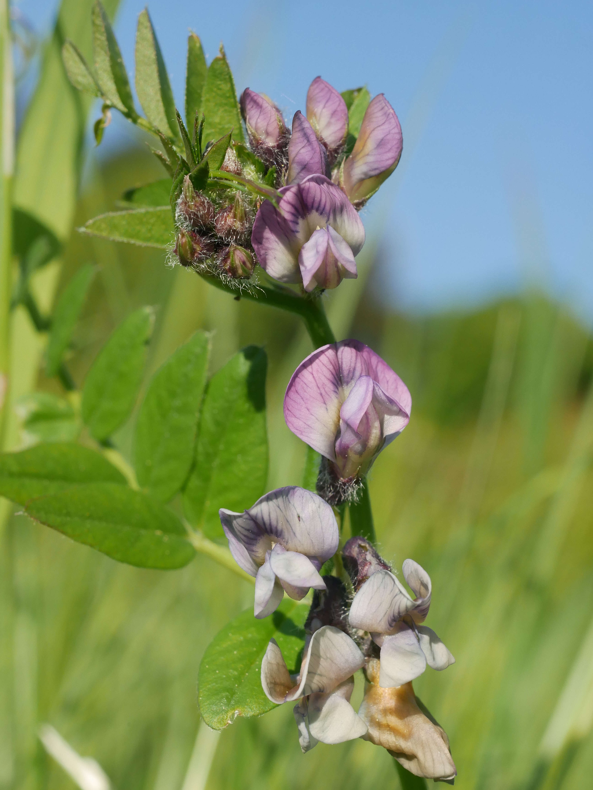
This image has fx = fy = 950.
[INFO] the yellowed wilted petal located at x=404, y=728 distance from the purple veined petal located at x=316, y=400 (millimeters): 28
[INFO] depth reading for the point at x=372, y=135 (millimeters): 87
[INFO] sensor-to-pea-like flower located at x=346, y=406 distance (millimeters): 79
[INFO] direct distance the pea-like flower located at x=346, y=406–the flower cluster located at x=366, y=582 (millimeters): 15
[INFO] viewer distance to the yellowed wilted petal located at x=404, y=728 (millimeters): 76
